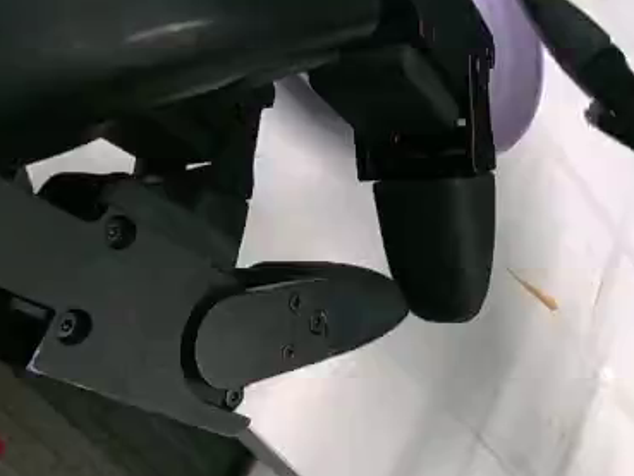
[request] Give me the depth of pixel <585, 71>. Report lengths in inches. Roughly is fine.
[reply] 9 in.
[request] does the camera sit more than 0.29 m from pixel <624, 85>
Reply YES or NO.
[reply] NO.
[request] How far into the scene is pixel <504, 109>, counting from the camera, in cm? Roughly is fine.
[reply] 34 cm.
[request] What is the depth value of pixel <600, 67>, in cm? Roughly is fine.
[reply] 22 cm.
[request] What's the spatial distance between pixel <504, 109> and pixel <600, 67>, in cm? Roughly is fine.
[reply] 12 cm.
